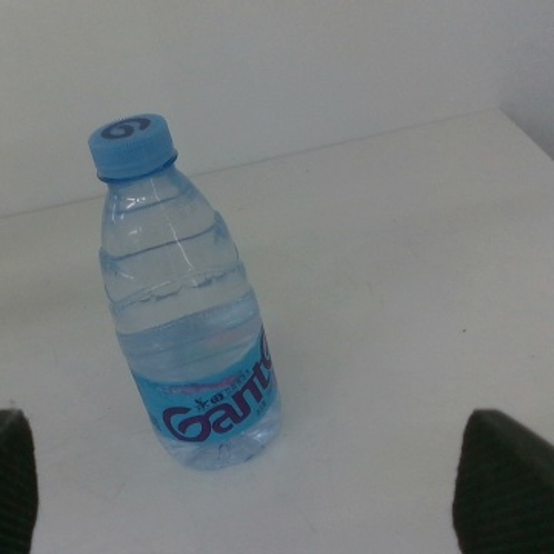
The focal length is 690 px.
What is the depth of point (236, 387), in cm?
30.3
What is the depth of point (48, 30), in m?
0.57
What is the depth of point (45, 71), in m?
0.59
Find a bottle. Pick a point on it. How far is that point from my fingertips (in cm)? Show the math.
Where the fingertips would meet: pixel (242, 468), depth ≈ 11.9 cm
Bottle: pixel (180, 293), depth ≈ 28.2 cm
Forward = object depth − fingertip depth = 28.2 − 11.9 = 16.3 cm
Right of the fingertips ≈ -1.5 cm
Down from the fingertips ≈ -2.7 cm
Straight-line distance = √(forward² + right² + down²) = √(16.3² + (-1.5)² + (-2.7)²) = 16.6 cm
